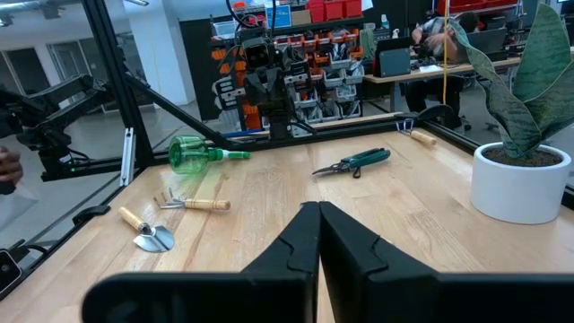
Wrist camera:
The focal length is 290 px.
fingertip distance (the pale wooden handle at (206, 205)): 42 centimetres
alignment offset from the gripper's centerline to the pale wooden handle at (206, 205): left by 15 centimetres / down by 18 centimetres
